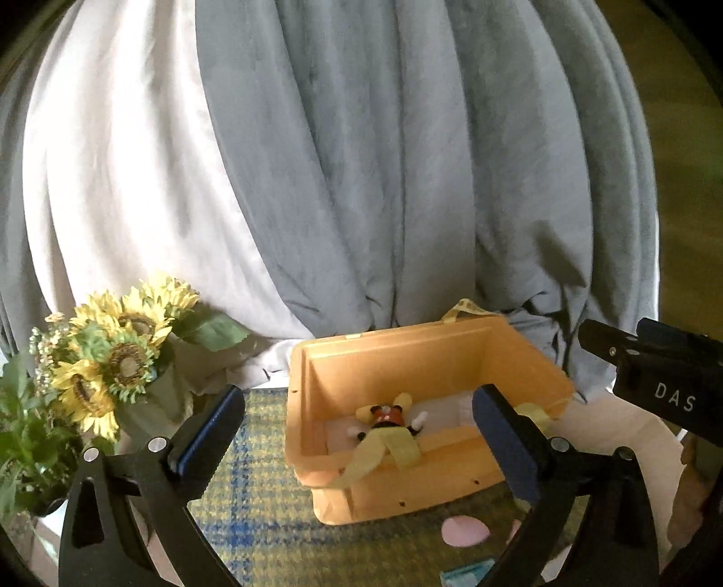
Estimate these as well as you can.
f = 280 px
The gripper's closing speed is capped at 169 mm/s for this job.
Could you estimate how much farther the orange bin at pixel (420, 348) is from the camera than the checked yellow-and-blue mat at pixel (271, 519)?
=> Roughly 118 millimeters.
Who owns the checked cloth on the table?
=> The photo can't show that.
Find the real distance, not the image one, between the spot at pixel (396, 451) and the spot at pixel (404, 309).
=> I get 259 millimeters.
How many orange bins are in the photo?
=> There is one orange bin.
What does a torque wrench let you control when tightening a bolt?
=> It lets you control how much turning force is applied to the bolt.
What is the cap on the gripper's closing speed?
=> The closing speed is capped at 169 mm/s.
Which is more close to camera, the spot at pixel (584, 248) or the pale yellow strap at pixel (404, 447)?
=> That would be the pale yellow strap at pixel (404, 447).
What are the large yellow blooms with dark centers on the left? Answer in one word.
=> Sunflowers
